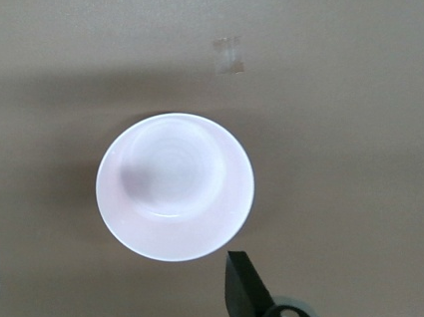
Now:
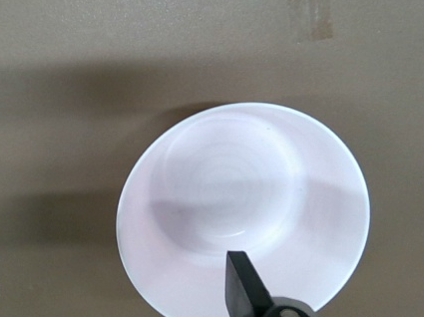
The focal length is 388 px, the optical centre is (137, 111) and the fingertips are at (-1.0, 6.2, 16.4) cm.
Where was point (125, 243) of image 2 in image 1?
[103, 202]
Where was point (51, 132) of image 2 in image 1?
[51, 123]
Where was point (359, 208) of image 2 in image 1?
[249, 190]
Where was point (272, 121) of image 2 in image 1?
[202, 126]
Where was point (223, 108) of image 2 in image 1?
[170, 115]
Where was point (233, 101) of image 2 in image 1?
[177, 111]
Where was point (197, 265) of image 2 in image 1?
[152, 220]
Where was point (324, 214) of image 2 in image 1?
[232, 191]
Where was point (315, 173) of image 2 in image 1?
[229, 164]
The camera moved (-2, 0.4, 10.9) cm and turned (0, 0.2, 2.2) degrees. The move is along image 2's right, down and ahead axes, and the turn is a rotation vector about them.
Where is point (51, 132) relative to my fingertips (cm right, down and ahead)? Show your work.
Same point in image 1: (51, 123)
Lens distortion: small
Without the rotation = (51, 123) rotated by (0, -0.2, -2.2) degrees = (50, 126)
Parallax in y = 126 - 132 = -6 px, too small to triangulate
Depth ≈ 21.5 cm
Right of the camera = (x - centre x) · depth / focal length = (51 - 137) · 21.5 / 388 = -4.8 cm
Down from the camera = (y - centre y) · depth / focal length = (132 - 111) · 21.5 / 388 = 1.2 cm
From the fingertips = (right, down, depth) - fingertips = (-4.8, 1.2, 21.5) - (-1.0, 6.2, 16.4) = (-3.8, -5.0, 5.1) cm
Would closing now pinch that exact spot? no
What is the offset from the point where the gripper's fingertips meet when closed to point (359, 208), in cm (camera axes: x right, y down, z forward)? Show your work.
Same point in image 1: (249, 190)
Lens distortion: small
Without the rotation = (249, 190) rotated by (0, -0.2, -2.2) degrees = (250, 186)
Parallax in x = 250 - 359 = -109 px
Pixels from centre = 250 - 137 = 113 px
Depth = (focal length · move right - pixels from centre · move ahead) / parallax = (388 · (-2) - 113 · 10.9) / (-109) = (-776 - 1231.7) / (-109) = -2007.7 / (-109) = 18.4 cm
Right of the camera = (x - centre x) · depth / focal length = (359 - 137) · 18.4 / 388 = 10.5 cm
Down from the camera = (y - centre y) · depth / focal length = (208 - 111) · 18.4 / 388 = 4.6 cm
From the fingertips = (right, down, depth) - fingertips = (10.5, 4.6, 18.4) - (-1.0, 6.2, 16.4) = (11.5, -1.6, 2.0) cm
Would closing now pinch that exact spot? no
